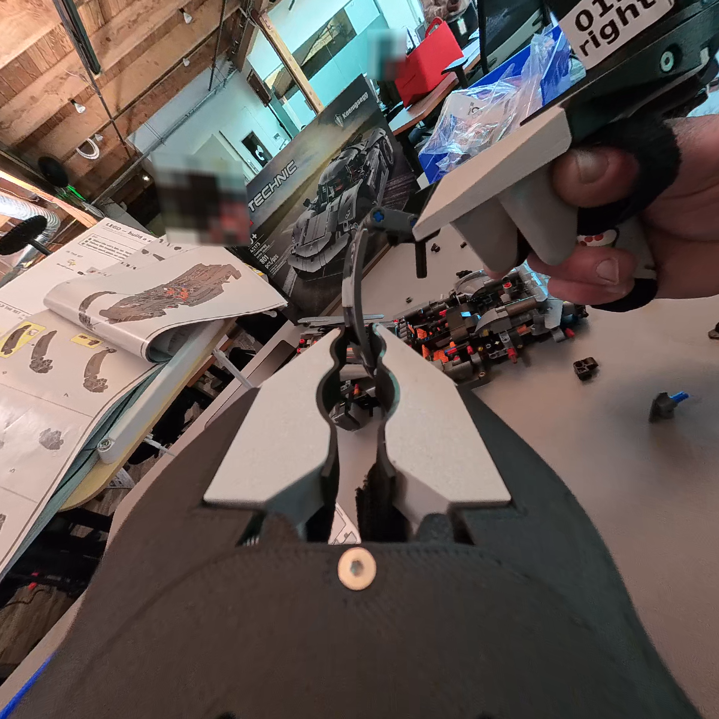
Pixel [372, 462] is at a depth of 32.0 cm.
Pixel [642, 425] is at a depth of 20.3 cm.
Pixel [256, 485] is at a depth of 6.6 cm.
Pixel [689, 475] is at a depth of 17.6 cm.
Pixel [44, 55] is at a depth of 350.7 cm.
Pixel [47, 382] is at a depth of 33.5 cm.
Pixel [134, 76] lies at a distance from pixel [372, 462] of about 729.2 cm.
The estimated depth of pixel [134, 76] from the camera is 475.4 cm.
